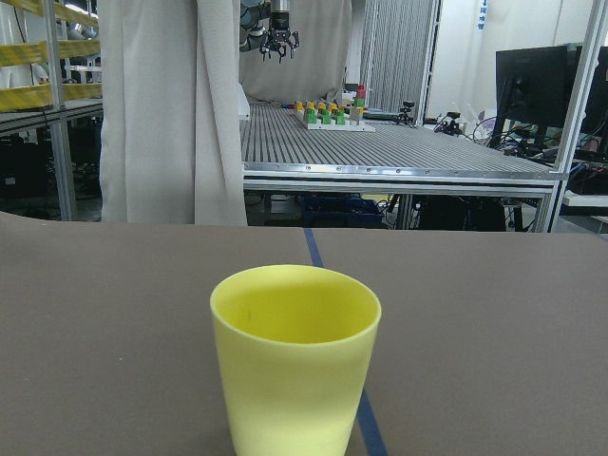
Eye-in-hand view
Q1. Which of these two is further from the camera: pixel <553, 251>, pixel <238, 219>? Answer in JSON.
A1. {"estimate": "pixel <238, 219>"}

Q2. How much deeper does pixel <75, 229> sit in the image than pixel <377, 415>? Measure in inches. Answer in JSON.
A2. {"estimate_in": 10.3}

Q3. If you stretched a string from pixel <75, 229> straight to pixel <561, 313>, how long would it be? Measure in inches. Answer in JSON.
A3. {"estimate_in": 20.5}

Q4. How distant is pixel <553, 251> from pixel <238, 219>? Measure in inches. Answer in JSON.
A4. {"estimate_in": 28.3}

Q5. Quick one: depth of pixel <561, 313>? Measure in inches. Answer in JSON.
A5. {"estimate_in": 15.4}

